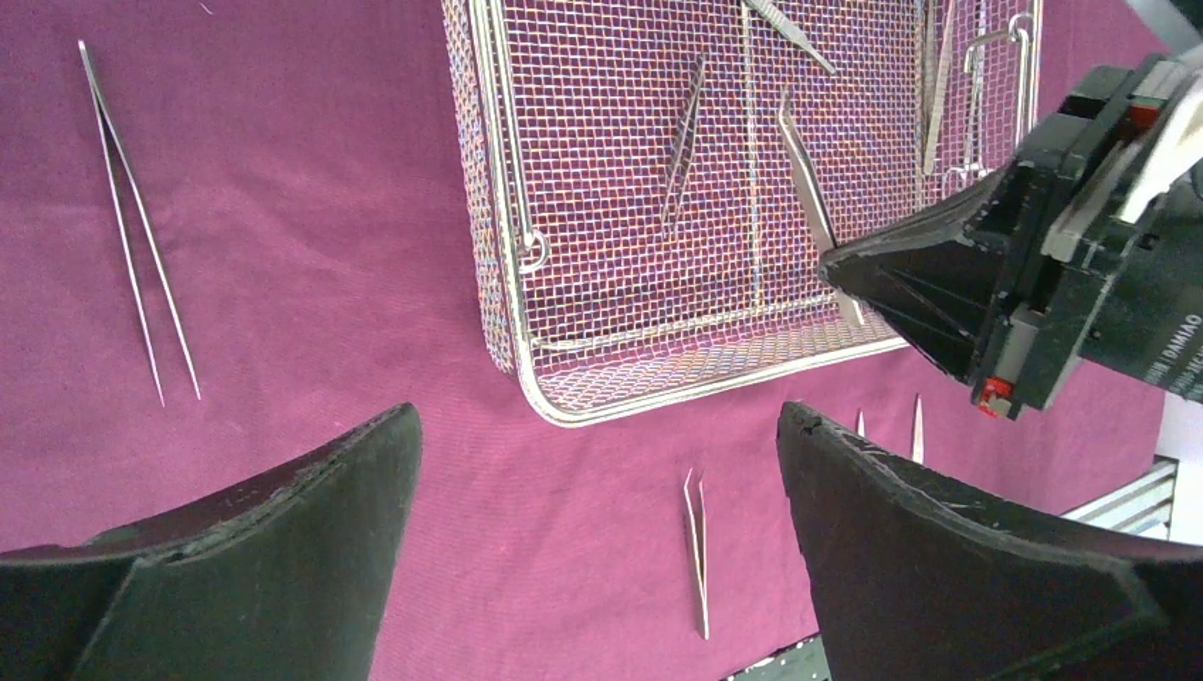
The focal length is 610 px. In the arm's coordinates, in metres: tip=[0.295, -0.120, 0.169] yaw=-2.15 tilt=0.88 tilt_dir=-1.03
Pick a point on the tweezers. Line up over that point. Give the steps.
Tweezers: at (111, 141)
Spot straight below the gripper: (448, 349)
Gap right in the image ~ -0.121 m
Gap up in the image ~ 0.085 m
Image right, in the arm's axes = (cos(yaw), sin(yaw)) = (cos(-2.15), sin(-2.15)) = (-0.547, -0.837)
Image up, in the arm's axes = (-sin(yaw), cos(yaw)) = (0.837, -0.547)
Move = gap right * image right + gap up * image up = -0.121 * (-0.547, -0.837) + 0.085 * (0.837, -0.547) = (0.137, 0.055) m
Goal = tip + move = (0.295, -0.120) + (0.137, 0.055) = (0.432, -0.065) m
Length of the move = sqrt(0.137**2 + 0.055**2) = 0.148 m
Lined up before moving (within 0.02 m)? 0.148 >= 0.02, so no
